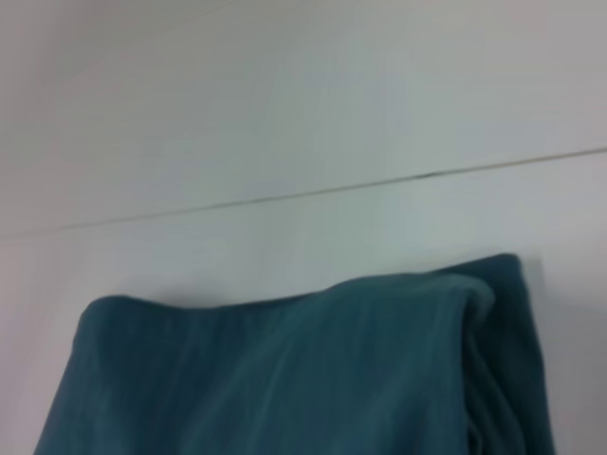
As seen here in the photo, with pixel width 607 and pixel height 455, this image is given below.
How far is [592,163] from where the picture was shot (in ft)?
0.934

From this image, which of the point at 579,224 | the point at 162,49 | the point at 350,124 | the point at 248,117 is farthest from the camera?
the point at 162,49

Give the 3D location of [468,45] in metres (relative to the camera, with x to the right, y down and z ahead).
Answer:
(0.101, -0.118, 0.368)

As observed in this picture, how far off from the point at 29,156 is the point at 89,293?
0.692ft

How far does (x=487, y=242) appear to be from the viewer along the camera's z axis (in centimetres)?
28.5

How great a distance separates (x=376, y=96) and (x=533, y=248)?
157 millimetres

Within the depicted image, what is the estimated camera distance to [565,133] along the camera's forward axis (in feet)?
0.987

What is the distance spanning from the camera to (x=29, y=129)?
0.565m

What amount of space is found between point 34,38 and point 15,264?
14.35 inches

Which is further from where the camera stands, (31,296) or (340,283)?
(31,296)

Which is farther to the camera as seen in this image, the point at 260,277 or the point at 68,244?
the point at 68,244

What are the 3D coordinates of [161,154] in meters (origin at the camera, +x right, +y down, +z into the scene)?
(-0.115, -0.058, 0.448)

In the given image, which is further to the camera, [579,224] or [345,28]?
[345,28]

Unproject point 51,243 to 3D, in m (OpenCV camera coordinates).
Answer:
(-0.197, 0.010, 0.444)

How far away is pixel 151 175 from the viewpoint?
0.438 meters

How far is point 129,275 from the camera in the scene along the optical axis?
15.18 inches

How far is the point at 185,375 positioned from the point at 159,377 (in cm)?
1.3

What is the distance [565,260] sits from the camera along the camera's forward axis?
263 mm

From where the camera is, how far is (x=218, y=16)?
1.737 ft

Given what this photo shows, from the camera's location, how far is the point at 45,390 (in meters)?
0.359

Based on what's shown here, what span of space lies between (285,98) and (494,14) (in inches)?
5.91

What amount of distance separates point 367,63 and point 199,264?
0.591 feet

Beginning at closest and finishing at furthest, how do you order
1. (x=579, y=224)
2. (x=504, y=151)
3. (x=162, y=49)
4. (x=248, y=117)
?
(x=579, y=224), (x=504, y=151), (x=248, y=117), (x=162, y=49)
